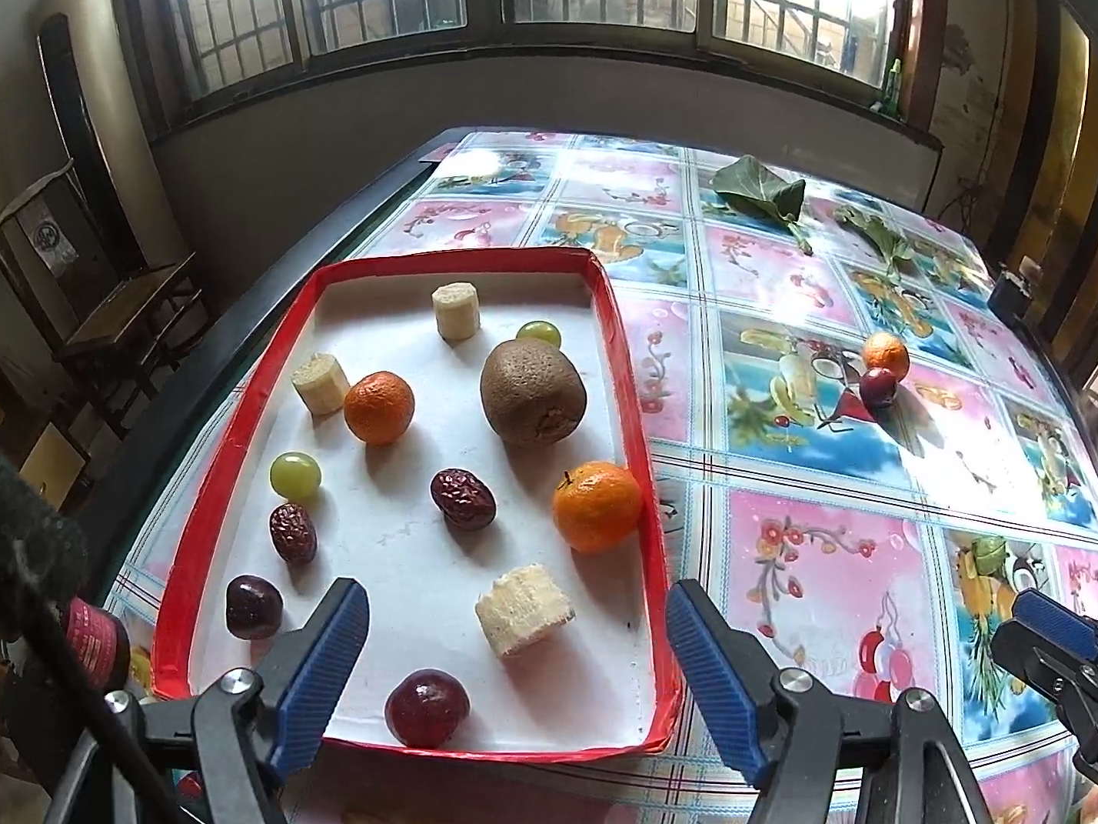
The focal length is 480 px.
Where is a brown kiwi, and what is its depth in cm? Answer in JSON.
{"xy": [532, 392], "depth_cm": 20.3}
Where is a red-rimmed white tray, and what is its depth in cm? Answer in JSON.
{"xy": [633, 433], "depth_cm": 20.8}
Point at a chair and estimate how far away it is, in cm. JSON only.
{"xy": [131, 308], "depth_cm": 93.8}
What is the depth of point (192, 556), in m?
0.178
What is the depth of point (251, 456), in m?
0.232
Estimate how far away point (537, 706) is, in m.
0.160
